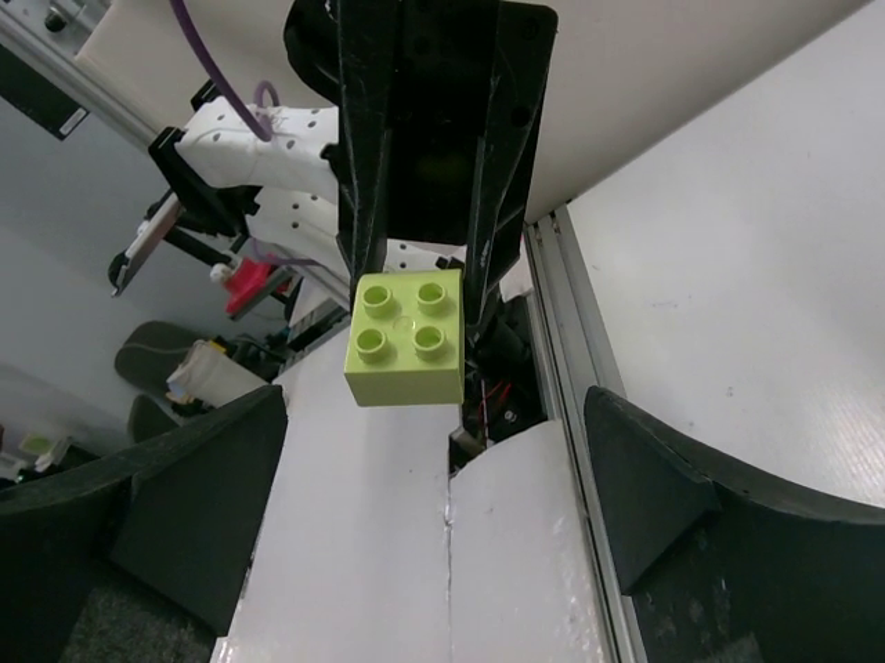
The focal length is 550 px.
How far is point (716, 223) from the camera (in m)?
0.555
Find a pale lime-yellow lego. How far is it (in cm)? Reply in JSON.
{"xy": [404, 359], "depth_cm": 14.8}
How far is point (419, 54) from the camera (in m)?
0.216
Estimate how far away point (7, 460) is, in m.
2.394
